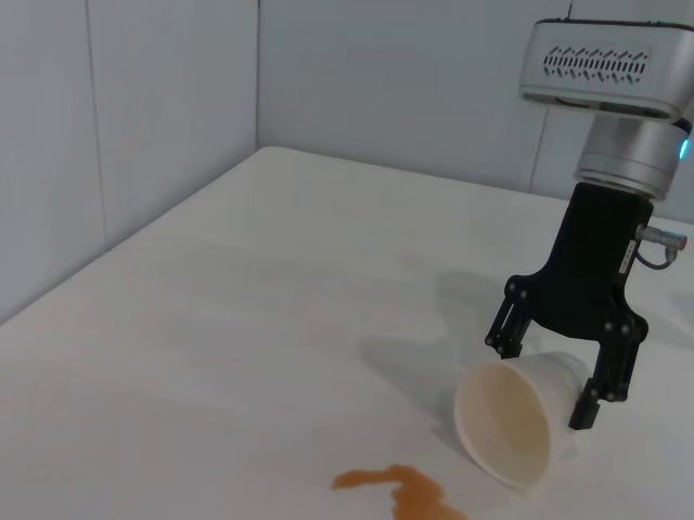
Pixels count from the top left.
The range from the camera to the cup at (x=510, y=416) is 17 inches.
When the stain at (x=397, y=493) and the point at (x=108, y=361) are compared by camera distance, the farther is the point at (x=108, y=361).
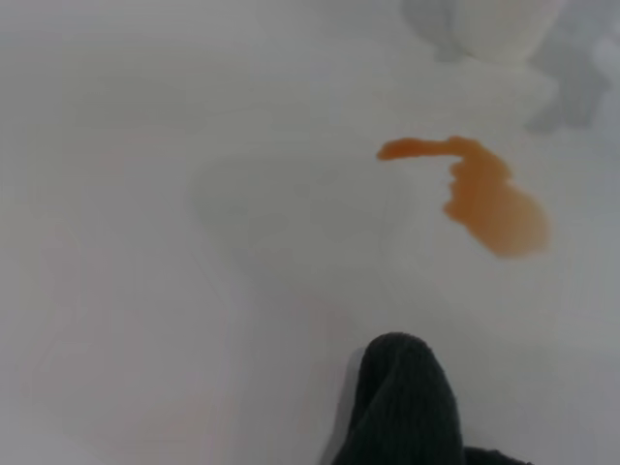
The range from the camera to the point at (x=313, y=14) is 14 inches.
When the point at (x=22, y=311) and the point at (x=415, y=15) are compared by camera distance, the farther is the point at (x=415, y=15).
